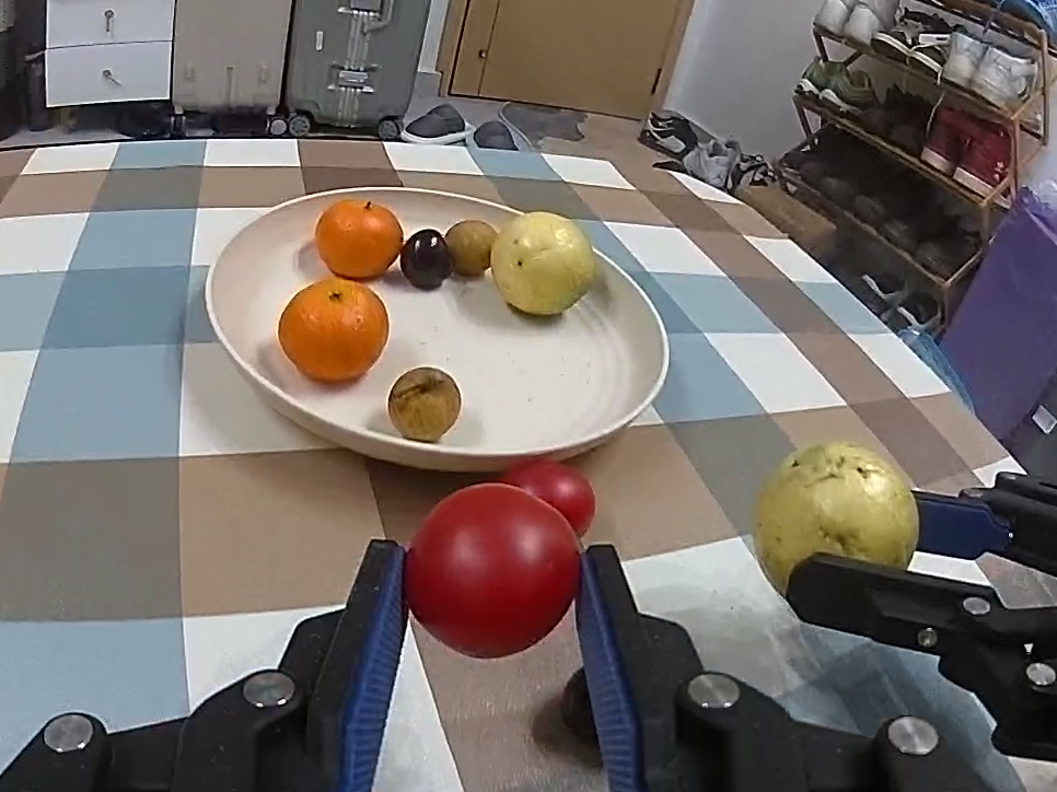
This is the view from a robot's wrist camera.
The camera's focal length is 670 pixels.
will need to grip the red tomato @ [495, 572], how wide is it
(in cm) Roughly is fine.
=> 3
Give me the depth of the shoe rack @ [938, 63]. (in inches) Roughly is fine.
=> 55
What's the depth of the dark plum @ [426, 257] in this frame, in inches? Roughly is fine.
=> 15
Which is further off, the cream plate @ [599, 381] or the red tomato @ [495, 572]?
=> cream plate
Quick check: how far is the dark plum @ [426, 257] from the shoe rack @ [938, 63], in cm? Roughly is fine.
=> 184
